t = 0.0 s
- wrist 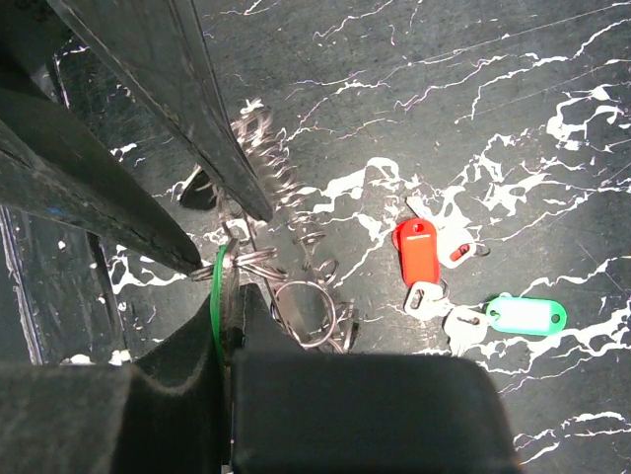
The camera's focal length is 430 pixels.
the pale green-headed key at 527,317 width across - 23 millimetres
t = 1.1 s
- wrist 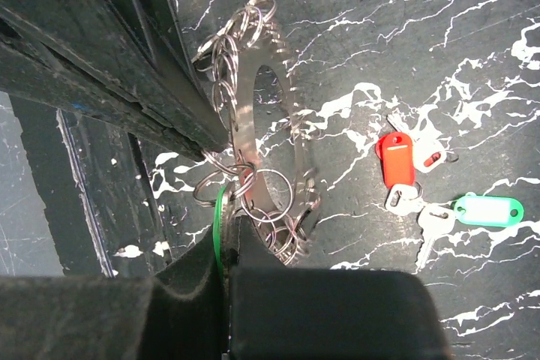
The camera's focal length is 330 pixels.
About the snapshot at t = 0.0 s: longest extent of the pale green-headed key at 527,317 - 50 millimetres
